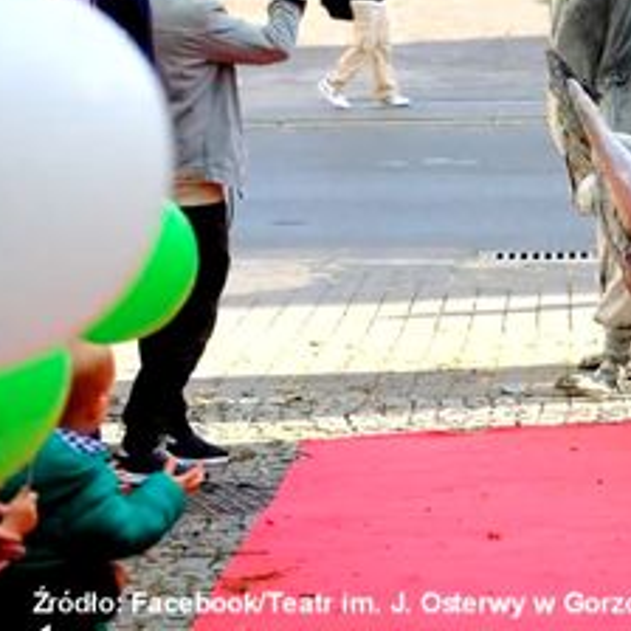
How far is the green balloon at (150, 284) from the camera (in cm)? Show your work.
Edge pixels: (181, 209), (94, 344)
Physical span ≈ 34.1 cm
Apparent span = √((181 − 94)² + (344 − 209)²) = 161 px
Focal length ≈ 3000 px
Depth = focal length × physical span ÷ apparent span = 3000 × 34.1 ÷ 161 = 635.4 cm
